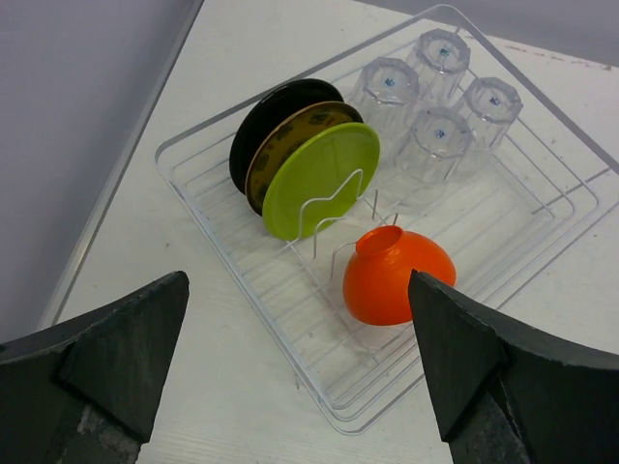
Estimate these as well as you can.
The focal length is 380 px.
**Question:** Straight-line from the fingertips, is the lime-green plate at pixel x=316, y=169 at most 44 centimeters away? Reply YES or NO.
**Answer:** YES.

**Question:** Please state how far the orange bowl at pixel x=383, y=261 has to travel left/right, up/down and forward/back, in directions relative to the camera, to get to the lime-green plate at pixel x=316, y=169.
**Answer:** 5.9 centimeters to the left, 8.6 centimeters up and 2.5 centimeters forward.

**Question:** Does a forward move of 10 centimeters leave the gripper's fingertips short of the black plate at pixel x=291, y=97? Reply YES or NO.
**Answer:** YES.

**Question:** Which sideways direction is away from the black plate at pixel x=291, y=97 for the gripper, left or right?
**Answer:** Right.

